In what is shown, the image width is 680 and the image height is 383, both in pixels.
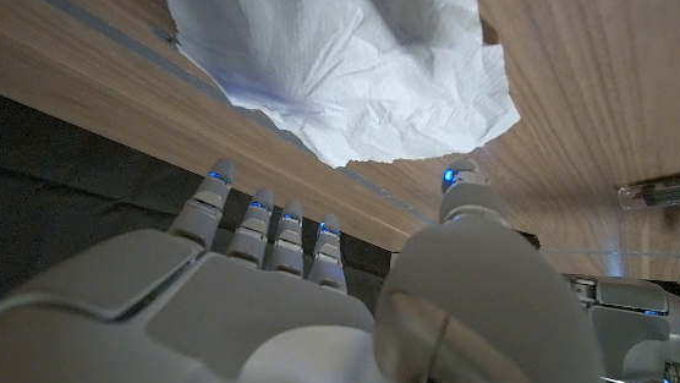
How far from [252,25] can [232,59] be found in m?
0.036

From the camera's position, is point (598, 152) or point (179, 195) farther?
point (179, 195)

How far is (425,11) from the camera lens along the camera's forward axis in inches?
5.61

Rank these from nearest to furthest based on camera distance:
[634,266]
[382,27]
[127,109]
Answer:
[382,27], [127,109], [634,266]

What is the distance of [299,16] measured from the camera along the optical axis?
158 millimetres

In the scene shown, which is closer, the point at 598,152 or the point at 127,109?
the point at 598,152

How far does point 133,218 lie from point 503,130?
0.560 m

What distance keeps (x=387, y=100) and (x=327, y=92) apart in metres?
0.045

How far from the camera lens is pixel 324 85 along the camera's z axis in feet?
0.662

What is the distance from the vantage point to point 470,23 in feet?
0.469

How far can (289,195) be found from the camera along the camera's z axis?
468 mm

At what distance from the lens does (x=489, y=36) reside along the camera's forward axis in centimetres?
14.7

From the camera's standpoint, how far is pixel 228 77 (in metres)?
0.214

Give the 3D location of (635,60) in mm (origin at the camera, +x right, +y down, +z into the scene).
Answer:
(153, -62, 145)

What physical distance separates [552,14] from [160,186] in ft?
1.872

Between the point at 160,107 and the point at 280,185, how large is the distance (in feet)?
0.619

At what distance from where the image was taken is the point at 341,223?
0.575 metres

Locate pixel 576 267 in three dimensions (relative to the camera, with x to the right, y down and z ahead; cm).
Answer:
(48.4, 14.5, 55.1)

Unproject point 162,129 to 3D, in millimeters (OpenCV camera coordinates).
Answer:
(-212, -68, 325)

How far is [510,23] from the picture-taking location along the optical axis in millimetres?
140

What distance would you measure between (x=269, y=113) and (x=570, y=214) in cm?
36.0

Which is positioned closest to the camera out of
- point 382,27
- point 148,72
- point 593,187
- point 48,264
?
point 382,27

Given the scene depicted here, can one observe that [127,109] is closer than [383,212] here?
Yes
